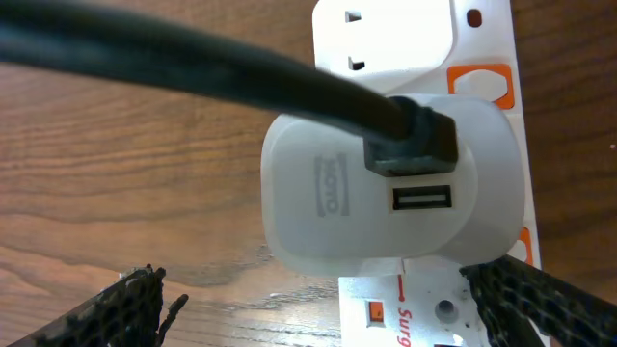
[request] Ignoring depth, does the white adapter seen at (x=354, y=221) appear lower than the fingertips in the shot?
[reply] no
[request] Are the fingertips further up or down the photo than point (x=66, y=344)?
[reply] up
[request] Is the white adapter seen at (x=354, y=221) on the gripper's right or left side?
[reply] right
